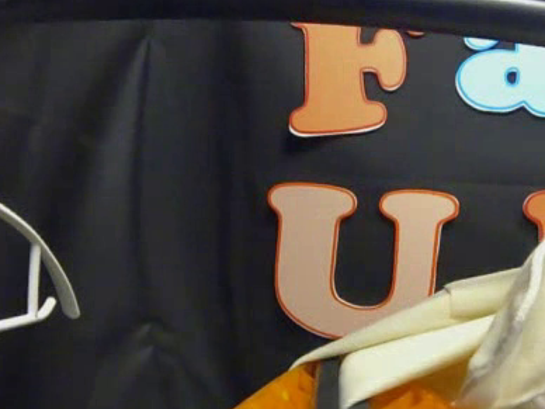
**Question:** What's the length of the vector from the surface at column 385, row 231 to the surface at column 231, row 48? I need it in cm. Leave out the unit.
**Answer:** 52.1

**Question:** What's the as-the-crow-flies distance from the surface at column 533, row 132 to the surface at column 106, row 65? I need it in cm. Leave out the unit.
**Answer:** 78.9

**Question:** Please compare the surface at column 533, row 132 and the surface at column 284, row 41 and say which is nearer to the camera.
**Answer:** surface at column 533, row 132

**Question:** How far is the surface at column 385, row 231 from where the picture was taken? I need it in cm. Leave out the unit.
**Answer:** 72.2

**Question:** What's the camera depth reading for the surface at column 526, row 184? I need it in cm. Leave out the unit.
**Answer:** 65.1

